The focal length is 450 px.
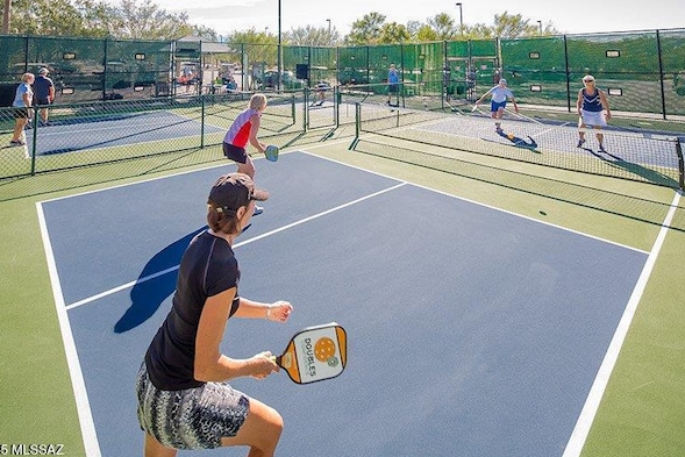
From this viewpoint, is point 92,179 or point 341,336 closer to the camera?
point 341,336

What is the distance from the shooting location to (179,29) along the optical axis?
61.7m

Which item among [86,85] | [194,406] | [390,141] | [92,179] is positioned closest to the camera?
[194,406]

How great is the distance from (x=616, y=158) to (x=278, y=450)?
13.4 metres

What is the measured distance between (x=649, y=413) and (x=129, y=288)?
19.2 feet

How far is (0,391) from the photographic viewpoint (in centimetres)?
405

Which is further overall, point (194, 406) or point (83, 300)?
point (83, 300)

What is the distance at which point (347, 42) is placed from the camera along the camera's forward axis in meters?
65.5

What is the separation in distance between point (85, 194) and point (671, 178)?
13810 mm

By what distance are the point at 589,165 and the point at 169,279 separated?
11.4 m

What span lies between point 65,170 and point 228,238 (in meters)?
11.6

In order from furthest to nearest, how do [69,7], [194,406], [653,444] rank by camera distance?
1. [69,7]
2. [653,444]
3. [194,406]

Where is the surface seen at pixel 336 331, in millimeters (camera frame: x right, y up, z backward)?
(-33, -574, -2506)

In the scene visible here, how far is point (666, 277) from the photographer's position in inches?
250

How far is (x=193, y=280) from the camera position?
87.8 inches

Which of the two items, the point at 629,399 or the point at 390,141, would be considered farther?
the point at 390,141

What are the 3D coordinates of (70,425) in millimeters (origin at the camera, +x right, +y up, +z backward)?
(-2236, -1613, -3685)

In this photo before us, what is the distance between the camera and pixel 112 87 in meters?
23.3

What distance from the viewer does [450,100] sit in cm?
2803

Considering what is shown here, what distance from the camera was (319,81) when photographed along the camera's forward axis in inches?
1354

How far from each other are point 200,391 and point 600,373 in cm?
383

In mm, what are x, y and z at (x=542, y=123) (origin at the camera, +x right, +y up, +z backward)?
(8625, 4524, -19492)

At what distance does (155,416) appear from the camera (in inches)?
92.1
